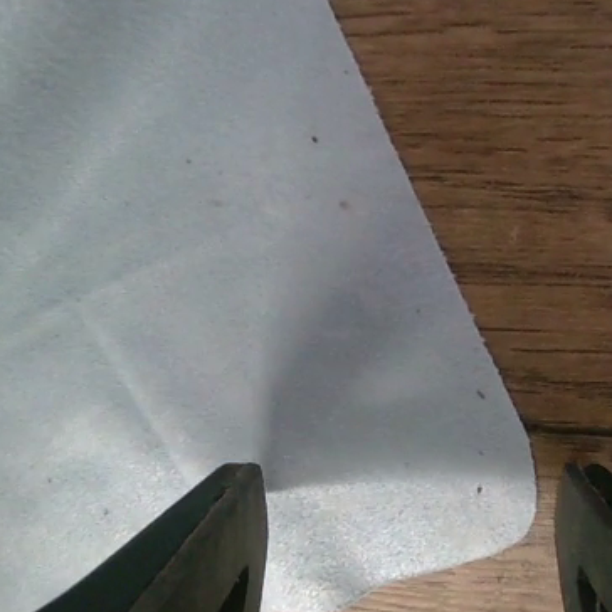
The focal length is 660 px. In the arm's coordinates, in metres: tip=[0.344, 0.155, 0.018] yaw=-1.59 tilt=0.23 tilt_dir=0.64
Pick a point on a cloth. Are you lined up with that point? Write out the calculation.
Cloth: at (155, 263)
Where the gripper would land: (416, 484)
Error right in the image ≈ -0.039 m
Error up in the image ≈ 0.034 m
Image right, in the arm's axes = (cos(yaw), sin(yaw)) = (cos(-1.59), sin(-1.59)) = (-0.019, -1.000)
Image up, in the arm's axes = (-sin(yaw), cos(yaw)) = (1.000, -0.019)
Move = error right × image right + error up × image up = -0.039 × (-0.019, -1.000) + 0.034 × (1.000, -0.019) = (0.035, 0.038) m
Goal = tip + move = (0.344, 0.155) + (0.035, 0.038) = (0.379, 0.193) m
Length of the move = √(0.035² + 0.038²) = 0.052 m
Lined up (within 0.02 m)? 0.052 ≥ 0.02, so no
